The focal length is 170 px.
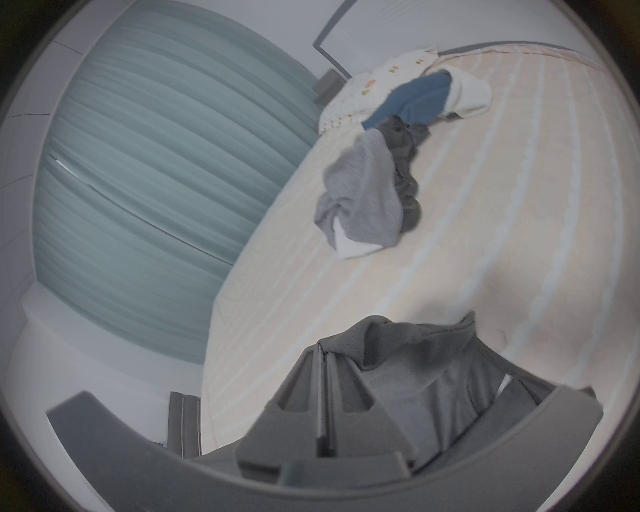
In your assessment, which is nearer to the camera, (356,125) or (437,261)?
(437,261)

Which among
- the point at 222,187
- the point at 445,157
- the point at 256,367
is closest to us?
the point at 445,157

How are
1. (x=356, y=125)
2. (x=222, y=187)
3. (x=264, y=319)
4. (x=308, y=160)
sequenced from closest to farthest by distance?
(x=264, y=319), (x=356, y=125), (x=308, y=160), (x=222, y=187)

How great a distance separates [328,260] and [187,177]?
4.395 ft

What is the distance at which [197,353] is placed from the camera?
180.6cm

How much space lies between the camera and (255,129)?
3.550ft

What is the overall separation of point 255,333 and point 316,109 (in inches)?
65.10

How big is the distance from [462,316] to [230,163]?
1.492 meters

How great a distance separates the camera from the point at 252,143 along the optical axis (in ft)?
3.685

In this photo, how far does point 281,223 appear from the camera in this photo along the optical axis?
2.432 feet

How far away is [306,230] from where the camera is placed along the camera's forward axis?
20.62 inches

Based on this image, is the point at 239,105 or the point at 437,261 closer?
the point at 437,261

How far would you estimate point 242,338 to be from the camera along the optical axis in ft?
1.808

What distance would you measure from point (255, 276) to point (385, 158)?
651 millimetres

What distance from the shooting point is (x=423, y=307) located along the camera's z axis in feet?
0.627

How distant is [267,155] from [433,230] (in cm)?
136.9

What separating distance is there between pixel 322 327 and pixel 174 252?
1554mm

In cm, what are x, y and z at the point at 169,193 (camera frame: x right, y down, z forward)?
(-114.4, -47.7, 100.6)

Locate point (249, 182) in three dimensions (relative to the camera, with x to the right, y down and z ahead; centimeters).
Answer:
(-55.6, -58.2, 124.3)

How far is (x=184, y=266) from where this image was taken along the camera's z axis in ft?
4.259

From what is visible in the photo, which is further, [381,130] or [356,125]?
[356,125]

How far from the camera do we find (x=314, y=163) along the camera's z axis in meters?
0.800

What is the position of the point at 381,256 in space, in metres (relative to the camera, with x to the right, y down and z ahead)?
(0.102, 0.000, 0.274)
